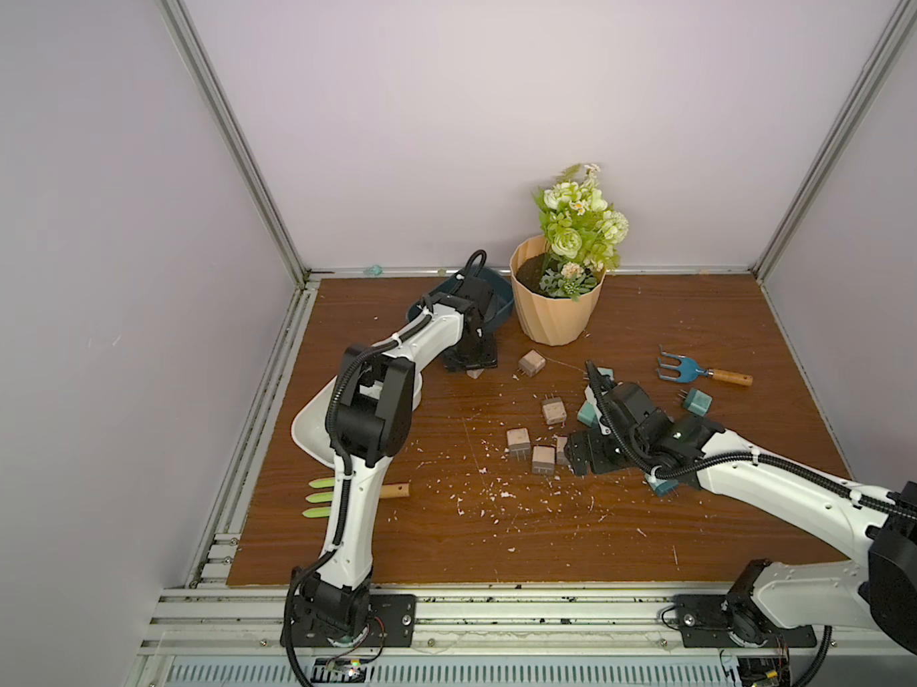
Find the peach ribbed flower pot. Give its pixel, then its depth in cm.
(550, 320), 99.1 cm
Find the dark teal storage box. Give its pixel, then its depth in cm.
(498, 284), 113.8 cm
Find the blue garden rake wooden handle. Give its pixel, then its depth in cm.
(690, 370), 104.7 cm
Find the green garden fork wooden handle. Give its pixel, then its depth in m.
(388, 491), 0.865 m
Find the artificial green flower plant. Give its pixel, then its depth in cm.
(584, 233), 91.9 cm
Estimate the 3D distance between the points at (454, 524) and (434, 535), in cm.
3.8
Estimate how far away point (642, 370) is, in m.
1.039
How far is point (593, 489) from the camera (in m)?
0.884
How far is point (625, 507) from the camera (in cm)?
86.4
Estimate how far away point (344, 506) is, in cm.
62.0
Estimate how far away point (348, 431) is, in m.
0.604
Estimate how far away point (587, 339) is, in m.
1.109
